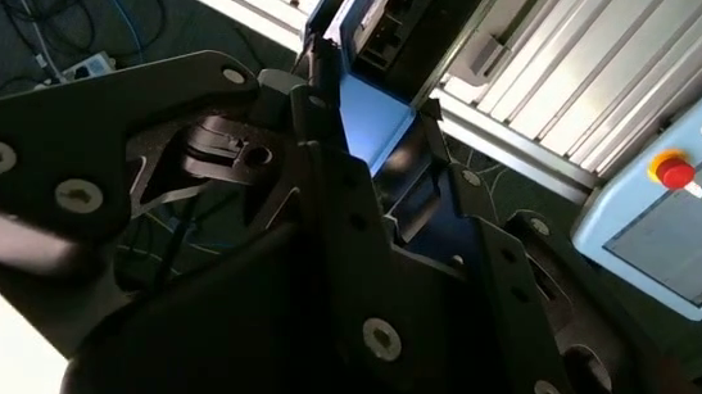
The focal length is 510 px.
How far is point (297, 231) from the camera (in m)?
0.084
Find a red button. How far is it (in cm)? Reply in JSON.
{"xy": [674, 172], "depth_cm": 46.4}
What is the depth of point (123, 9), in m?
1.268
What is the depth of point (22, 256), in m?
0.063
